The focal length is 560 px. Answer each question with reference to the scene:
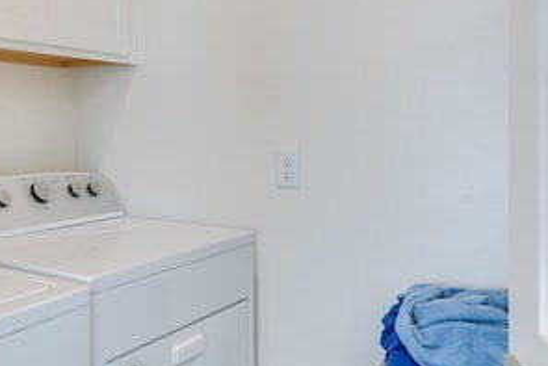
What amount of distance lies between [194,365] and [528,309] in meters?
0.99

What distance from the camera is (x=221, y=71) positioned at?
6.05 feet

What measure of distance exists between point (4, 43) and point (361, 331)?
4.29 ft

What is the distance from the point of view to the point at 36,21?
1524 millimetres

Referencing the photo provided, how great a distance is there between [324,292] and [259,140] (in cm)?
50

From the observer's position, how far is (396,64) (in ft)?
5.37

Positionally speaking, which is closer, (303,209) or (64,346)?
(64,346)

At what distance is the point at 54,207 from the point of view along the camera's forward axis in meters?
1.76

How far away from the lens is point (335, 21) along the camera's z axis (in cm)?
169

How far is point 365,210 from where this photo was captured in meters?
1.71

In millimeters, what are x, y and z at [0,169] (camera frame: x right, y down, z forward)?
(-937, -39, 1803)

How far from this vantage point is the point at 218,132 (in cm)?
187

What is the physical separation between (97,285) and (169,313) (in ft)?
0.94

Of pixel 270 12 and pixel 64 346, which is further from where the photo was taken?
pixel 270 12

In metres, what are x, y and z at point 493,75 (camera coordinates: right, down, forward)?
(0.54, -0.28, 1.54)

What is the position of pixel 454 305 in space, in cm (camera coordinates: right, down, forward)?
(39, 27, 143)

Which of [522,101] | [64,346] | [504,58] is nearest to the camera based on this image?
[522,101]

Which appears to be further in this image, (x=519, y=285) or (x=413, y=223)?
(x=413, y=223)

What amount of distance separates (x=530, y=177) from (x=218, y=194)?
49.7 inches

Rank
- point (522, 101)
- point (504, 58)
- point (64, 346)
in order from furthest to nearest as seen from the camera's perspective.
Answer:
point (504, 58), point (64, 346), point (522, 101)

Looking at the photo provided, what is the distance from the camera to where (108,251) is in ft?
4.73

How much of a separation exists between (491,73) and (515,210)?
0.85 meters

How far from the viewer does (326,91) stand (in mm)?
1718
